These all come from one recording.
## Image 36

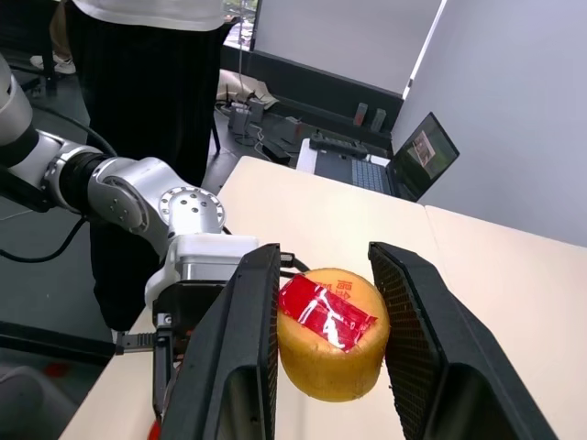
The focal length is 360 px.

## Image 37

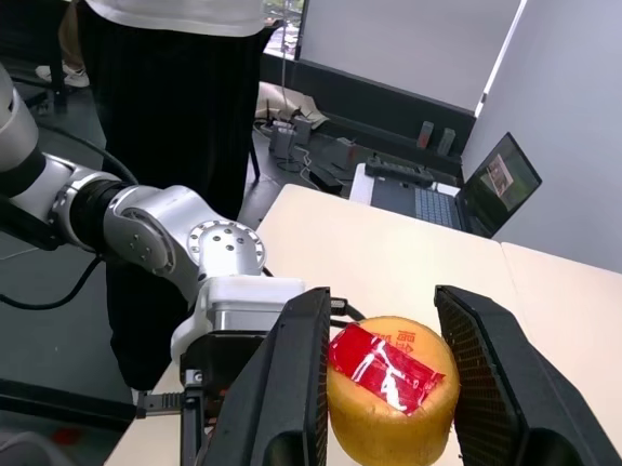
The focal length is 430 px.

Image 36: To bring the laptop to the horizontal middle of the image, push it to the left.
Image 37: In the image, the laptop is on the right.
